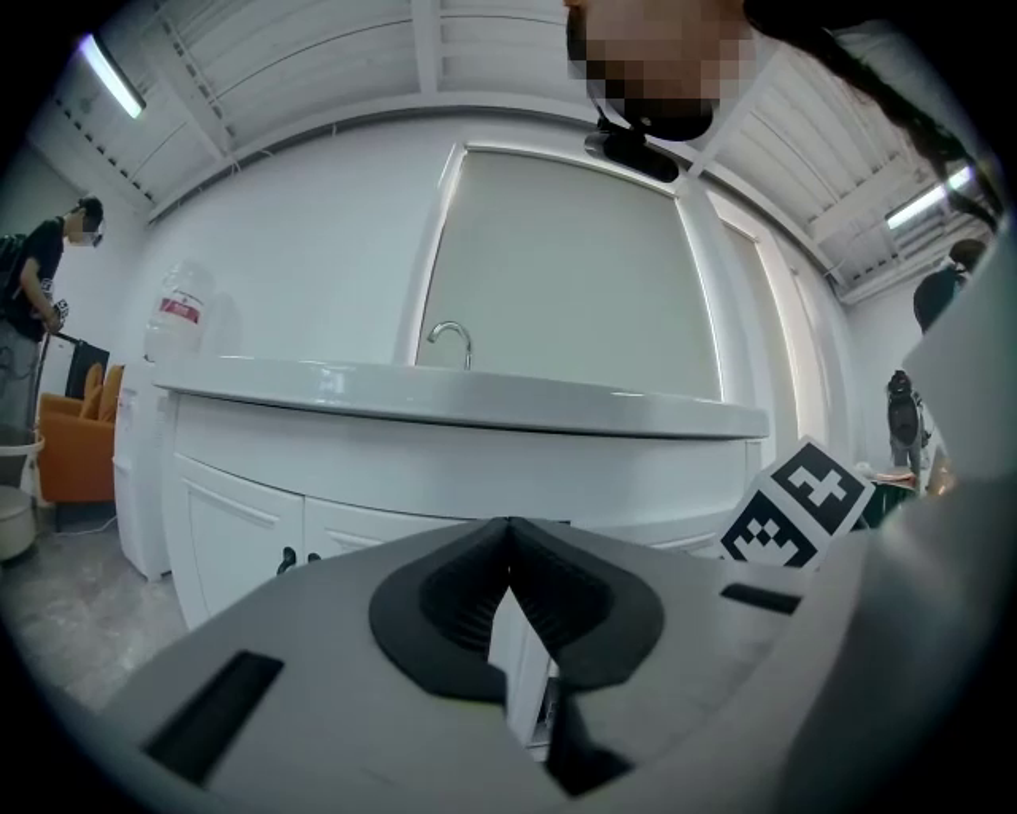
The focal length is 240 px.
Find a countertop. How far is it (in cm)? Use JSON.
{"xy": [475, 398], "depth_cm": 21.8}
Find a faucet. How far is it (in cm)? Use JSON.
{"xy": [467, 339], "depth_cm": 67.6}
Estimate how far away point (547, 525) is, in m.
0.094
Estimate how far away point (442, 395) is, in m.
0.215
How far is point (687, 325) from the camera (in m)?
1.061
